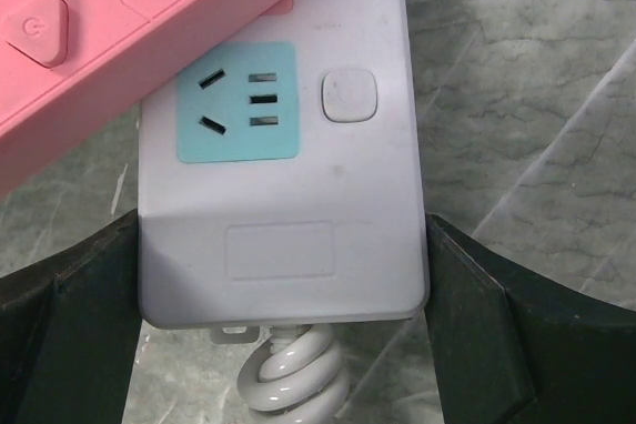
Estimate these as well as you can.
[request] Suppose the robot wants the pink power strip located at (26, 9) to leave its view as fast as possible. Should it rotate the camera left or right?
[reply] right
[request] If the camera were level and pointing due south, would the pink power strip located at (26, 9) be toward the west or east?
[reply] east
[request] If you crop this photo from the top edge downward, is the socket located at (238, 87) the last of the two to be cut away, compared with the white power strip located at (280, 192)?
[reply] no
[request] If a gradient fades the image to black at its top edge, which of the socket or the pink power strip located at (26, 9) would be dimmed more?
[reply] the pink power strip
